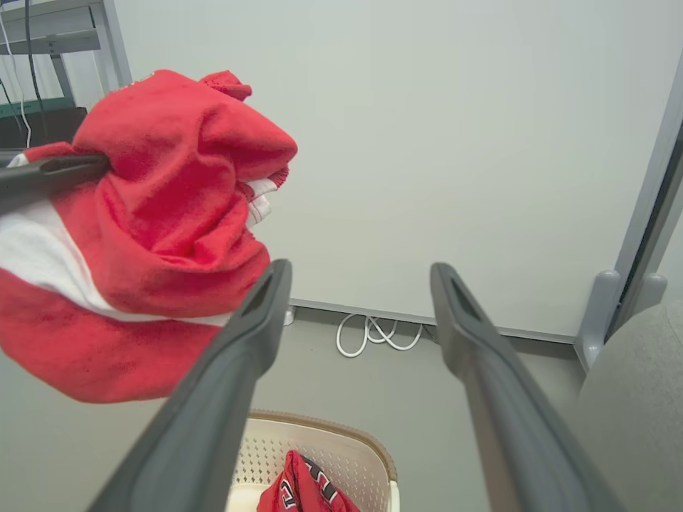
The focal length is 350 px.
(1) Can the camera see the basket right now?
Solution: yep
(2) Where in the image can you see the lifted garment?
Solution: (145, 234)
